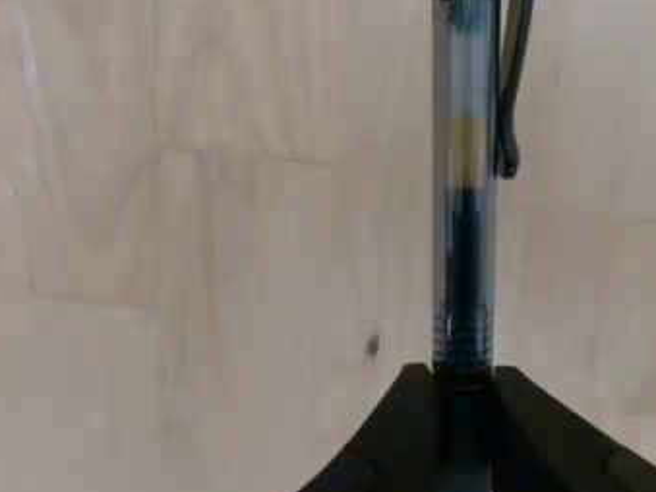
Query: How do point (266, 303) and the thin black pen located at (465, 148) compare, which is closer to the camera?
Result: the thin black pen located at (465, 148)
